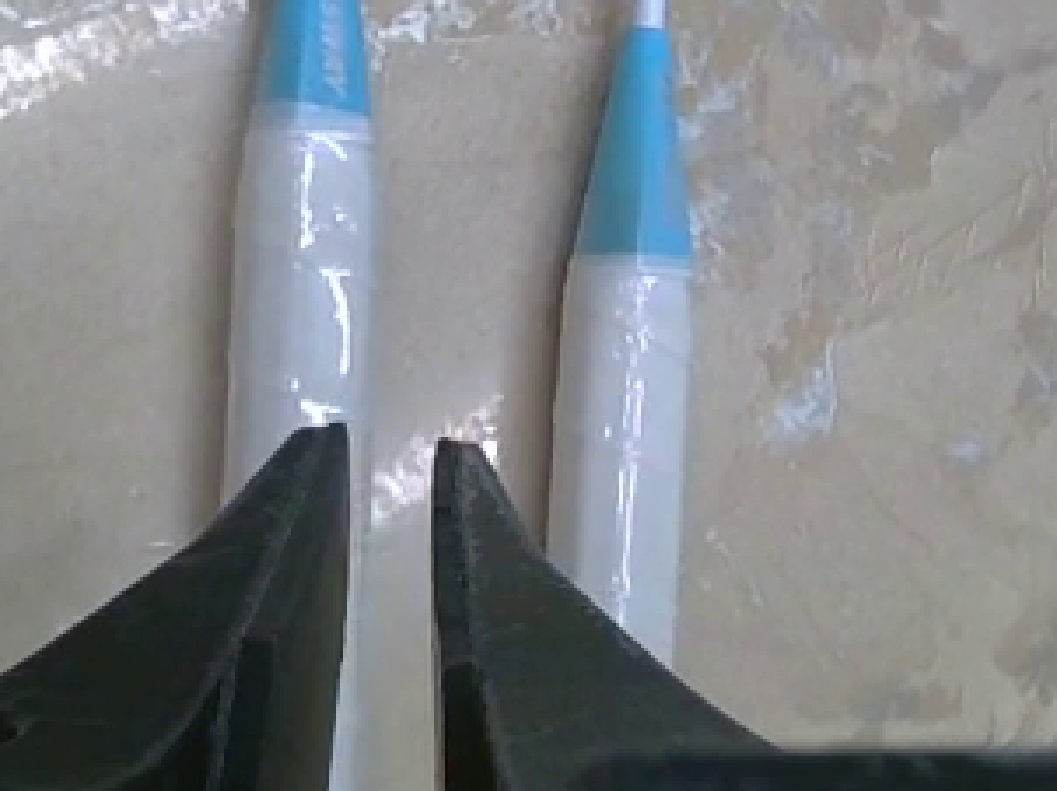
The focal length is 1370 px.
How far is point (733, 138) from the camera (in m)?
0.30
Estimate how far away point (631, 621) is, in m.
0.26
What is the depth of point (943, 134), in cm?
31.9
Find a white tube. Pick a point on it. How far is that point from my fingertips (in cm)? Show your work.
Where the fingertips would meet: at (387, 465), depth ≈ 14.8 cm
White tube: at (624, 348), depth ≈ 26.0 cm
Ahead = object depth - fingertip depth = 26.0 - 14.8 = 11.2 cm
Right of the fingertips ≈ 3.9 cm
Down from the fingertips ≈ -0.4 cm
Distance = √(ahead² + right² + down²) = √(11.2² + 3.9² + (-0.4)²) = 11.9 cm
